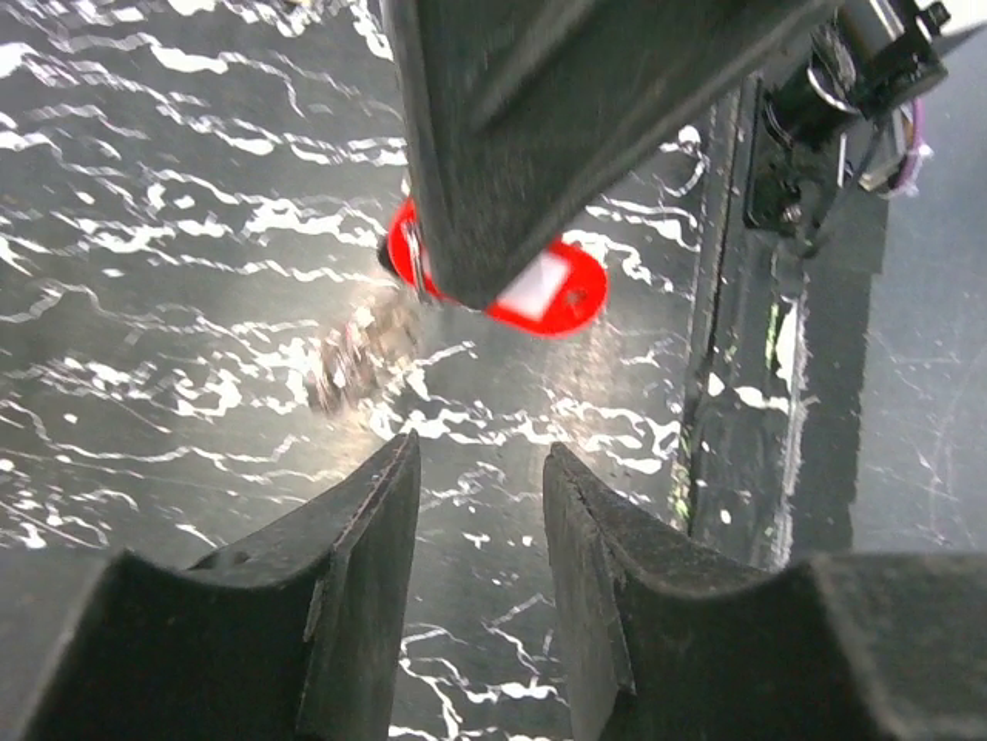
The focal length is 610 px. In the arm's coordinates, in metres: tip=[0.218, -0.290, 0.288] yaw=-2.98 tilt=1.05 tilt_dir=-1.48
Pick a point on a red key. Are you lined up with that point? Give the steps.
Red key: pixel (565, 294)
Spot straight below the gripper: (437, 472)
Offset right in the image ≈ 0.016 m
Offset up in the image ≈ 0.032 m
Image right, in the arm's axes = (cos(yaw), sin(yaw)) = (cos(-2.98), sin(-2.98)) = (-0.987, -0.161)
Image up, in the arm's axes = (-sin(yaw), cos(yaw)) = (0.161, -0.987)
Move = offset right · image right + offset up · image up = 0.016 · (-0.987, -0.161) + 0.032 · (0.161, -0.987) = (-0.011, -0.034) m
Goal = tip + move = (0.218, -0.290) + (-0.011, -0.034) = (0.207, -0.324) m
Distance to move = √((-0.011)² + (-0.034)²) = 0.036 m
Lined up (within 0.02 m)? 0.036 ≥ 0.02, so no
